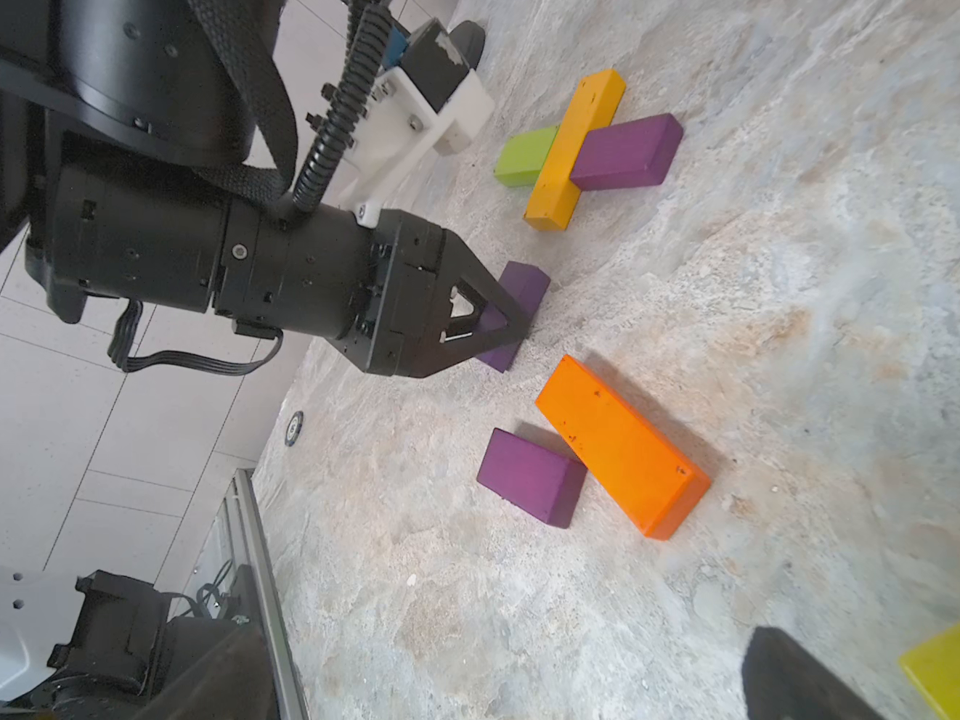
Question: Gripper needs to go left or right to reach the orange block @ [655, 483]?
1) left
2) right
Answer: 2) right

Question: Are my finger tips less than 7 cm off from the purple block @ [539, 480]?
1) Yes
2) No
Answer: 2) No

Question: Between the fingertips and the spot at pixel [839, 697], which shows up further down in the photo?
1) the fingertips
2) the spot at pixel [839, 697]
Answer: 2) the spot at pixel [839, 697]

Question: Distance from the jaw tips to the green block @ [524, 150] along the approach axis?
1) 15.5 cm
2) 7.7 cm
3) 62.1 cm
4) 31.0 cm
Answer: 4) 31.0 cm

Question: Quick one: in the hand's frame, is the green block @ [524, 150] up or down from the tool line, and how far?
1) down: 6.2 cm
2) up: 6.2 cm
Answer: 2) up: 6.2 cm

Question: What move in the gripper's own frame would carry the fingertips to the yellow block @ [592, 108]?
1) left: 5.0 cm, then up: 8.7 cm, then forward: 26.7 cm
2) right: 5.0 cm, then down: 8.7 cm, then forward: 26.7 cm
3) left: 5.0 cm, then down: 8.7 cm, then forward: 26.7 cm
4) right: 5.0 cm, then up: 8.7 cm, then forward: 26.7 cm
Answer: 4) right: 5.0 cm, then up: 8.7 cm, then forward: 26.7 cm

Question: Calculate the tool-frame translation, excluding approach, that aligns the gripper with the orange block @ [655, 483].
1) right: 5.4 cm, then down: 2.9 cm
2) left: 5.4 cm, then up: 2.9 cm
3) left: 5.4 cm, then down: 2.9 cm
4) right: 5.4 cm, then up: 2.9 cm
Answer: 1) right: 5.4 cm, then down: 2.9 cm

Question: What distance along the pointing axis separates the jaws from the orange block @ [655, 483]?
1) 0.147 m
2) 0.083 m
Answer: 2) 0.083 m

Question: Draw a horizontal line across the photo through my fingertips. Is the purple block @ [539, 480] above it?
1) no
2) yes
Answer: 2) yes

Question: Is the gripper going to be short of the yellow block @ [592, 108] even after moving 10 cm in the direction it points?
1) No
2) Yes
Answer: 2) Yes

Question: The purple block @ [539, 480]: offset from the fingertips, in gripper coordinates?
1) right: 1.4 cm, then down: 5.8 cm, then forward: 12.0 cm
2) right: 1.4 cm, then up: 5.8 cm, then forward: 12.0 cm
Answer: 1) right: 1.4 cm, then down: 5.8 cm, then forward: 12.0 cm

